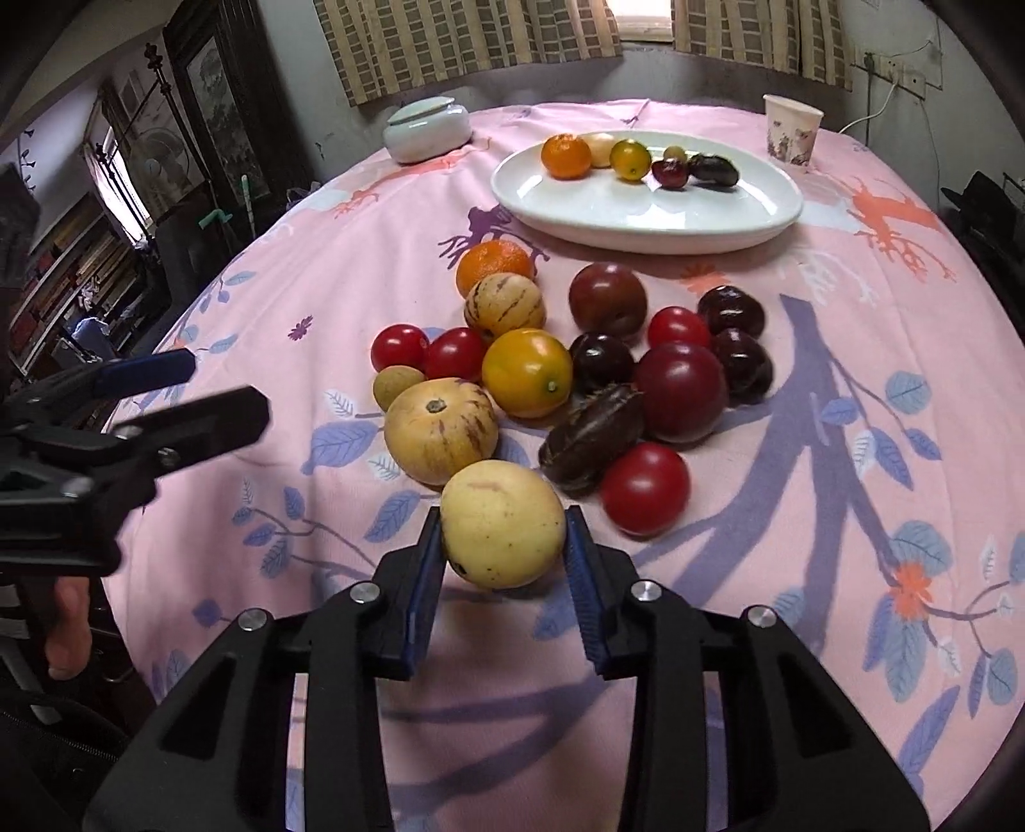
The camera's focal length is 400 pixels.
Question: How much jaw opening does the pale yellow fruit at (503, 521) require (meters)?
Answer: 0.034 m.

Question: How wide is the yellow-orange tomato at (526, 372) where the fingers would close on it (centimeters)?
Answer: 3.5 cm.

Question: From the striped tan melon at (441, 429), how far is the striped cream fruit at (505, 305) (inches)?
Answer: 2.7 in.

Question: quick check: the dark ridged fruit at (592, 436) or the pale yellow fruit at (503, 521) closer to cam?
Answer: The pale yellow fruit.

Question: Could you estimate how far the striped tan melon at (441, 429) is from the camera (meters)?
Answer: 0.143 m.

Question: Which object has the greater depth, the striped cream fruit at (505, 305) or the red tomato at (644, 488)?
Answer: The striped cream fruit.

